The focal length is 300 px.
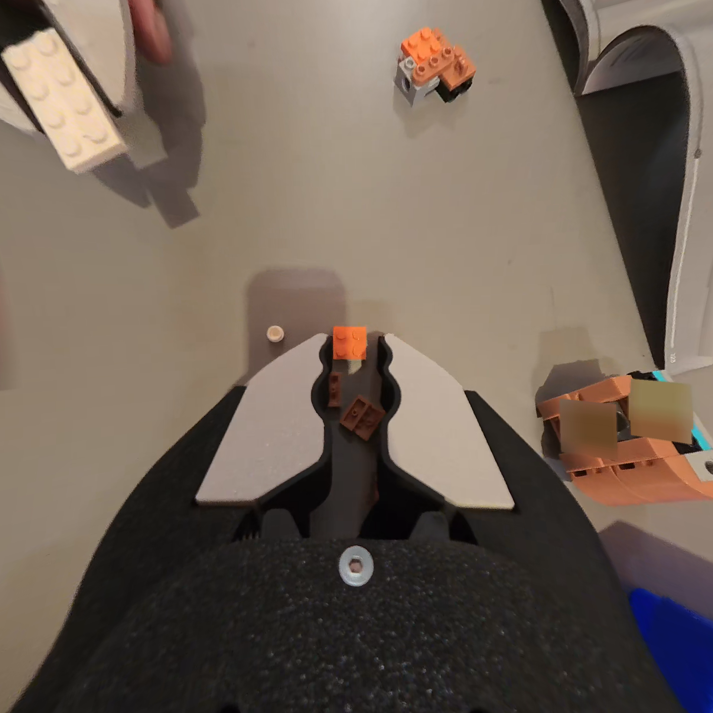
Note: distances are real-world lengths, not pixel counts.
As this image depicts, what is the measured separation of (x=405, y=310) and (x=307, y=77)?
5.20 inches

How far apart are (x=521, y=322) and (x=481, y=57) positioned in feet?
0.475

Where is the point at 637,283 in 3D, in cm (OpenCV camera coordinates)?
(14.9, -3.9, 15.9)

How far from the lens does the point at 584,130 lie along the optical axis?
0.532 ft

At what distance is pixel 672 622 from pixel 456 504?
0.136m

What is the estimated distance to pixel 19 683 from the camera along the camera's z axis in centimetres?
13.2

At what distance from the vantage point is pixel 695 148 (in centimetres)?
12.3

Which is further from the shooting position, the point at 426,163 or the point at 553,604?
the point at 426,163

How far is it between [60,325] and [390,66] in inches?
8.33

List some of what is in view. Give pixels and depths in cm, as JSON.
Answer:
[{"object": "grey worktop", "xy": [424, 231], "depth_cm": 15.5}, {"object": "small orange square plate", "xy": [349, 343], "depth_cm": 14.6}]

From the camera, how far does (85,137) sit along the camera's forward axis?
8.1 cm

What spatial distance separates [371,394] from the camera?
5.86 inches

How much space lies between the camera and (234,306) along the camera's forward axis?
148 mm

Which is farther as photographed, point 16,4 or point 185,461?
point 16,4

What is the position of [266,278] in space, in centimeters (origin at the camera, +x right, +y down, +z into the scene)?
(-4.5, -3.9, 14.9)

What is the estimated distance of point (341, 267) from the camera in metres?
0.152

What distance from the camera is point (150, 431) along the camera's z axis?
142 millimetres

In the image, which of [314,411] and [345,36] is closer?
[314,411]
